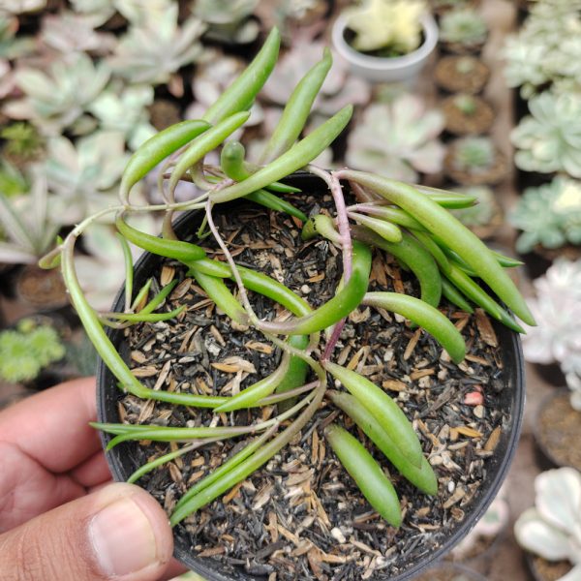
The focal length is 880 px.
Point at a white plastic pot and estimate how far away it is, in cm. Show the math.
Pixel: (386, 63)
Edge pixels: (340, 55), (431, 53)
Size in pixels = sqrt((431 - 340)^2 + (55 - 53)^2) = 91 px
True size ≈ 6.7 cm
Distance = focal length * true size / size in pixels = 880 * 6.7 / 91 = 64.8 cm
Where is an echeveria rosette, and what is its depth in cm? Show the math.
Pixel: (397, 139)
Edge pixels: (347, 146), (441, 132)
Size in pixels = sqrt((441 - 347)^2 + (146 - 132)^2) = 95 px
True size ≈ 6.5 cm
Distance = focal length * true size / size in pixels = 880 * 6.5 / 95 = 60.2 cm
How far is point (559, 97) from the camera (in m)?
0.627
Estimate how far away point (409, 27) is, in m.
0.642
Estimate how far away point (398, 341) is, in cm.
35.6
